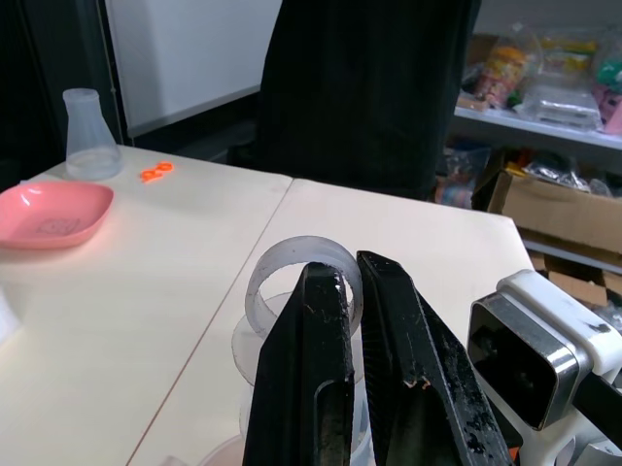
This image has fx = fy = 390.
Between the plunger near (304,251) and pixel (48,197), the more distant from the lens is pixel (48,197).
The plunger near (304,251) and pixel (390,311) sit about 29 mm from each other.
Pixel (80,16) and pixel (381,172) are 755 mm apart.
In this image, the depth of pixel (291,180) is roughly 748 mm.
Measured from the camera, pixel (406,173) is 795 mm away.
